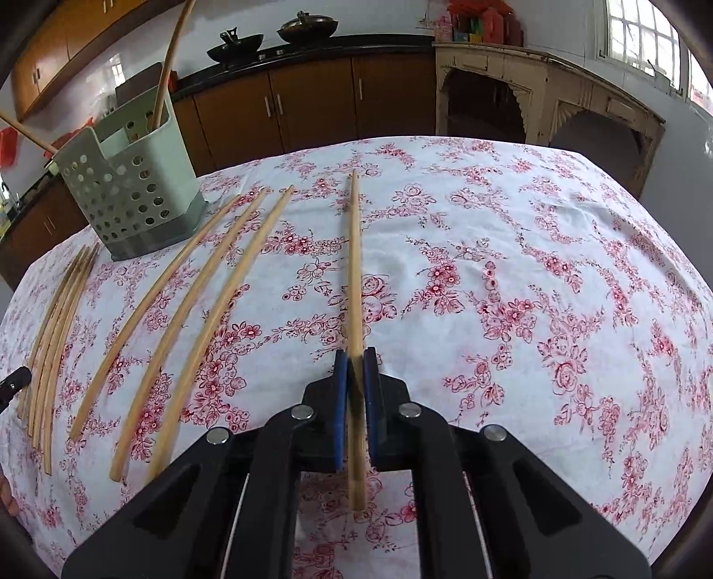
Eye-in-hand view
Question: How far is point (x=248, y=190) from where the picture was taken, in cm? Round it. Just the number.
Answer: 26

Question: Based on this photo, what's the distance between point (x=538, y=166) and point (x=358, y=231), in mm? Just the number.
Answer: 277

